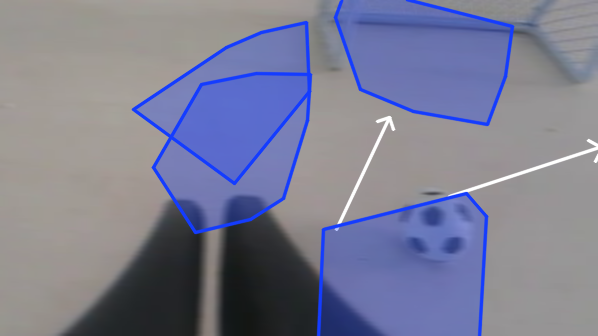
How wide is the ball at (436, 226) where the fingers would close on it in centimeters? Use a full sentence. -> Measured across, the ball at (436, 226) comes to 3.4cm.
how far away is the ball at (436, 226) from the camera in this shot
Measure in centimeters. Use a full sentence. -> The ball at (436, 226) sits 36.9cm from the camera.
